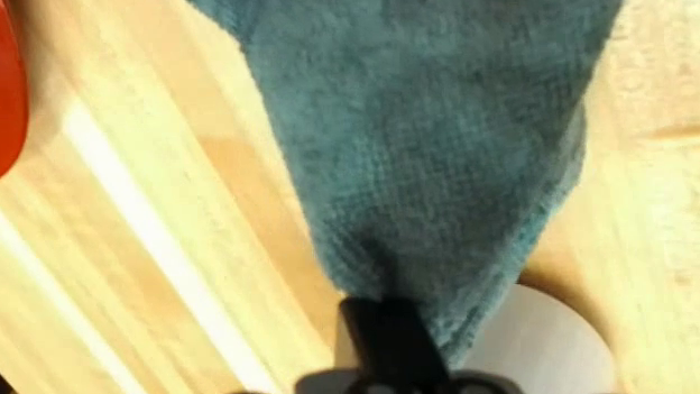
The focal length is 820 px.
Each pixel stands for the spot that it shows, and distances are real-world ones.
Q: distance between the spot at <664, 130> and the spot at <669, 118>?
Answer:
4 mm
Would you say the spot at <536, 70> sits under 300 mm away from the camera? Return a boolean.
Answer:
true
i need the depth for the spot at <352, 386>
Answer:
128 mm
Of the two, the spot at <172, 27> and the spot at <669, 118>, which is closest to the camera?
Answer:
the spot at <669, 118>
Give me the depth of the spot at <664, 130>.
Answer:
237 mm
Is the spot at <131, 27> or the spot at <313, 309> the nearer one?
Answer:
the spot at <131, 27>
